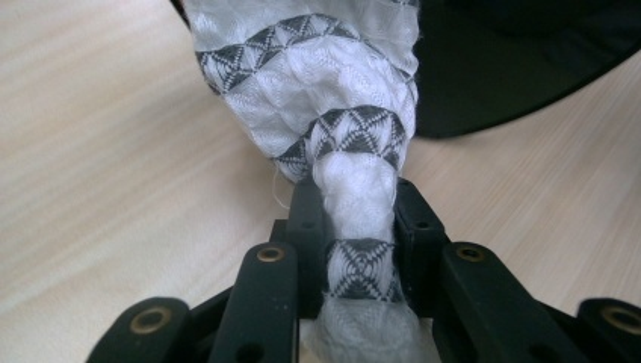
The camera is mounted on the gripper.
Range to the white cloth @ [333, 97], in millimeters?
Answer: About 78 millimeters
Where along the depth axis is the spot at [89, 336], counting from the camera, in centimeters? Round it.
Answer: About 12 centimeters
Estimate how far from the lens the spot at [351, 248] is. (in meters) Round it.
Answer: About 0.07 meters
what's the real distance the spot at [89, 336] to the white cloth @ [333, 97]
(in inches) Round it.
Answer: About 5 inches
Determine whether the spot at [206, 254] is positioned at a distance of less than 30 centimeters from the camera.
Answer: Yes
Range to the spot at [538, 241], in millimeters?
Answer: About 162 millimeters
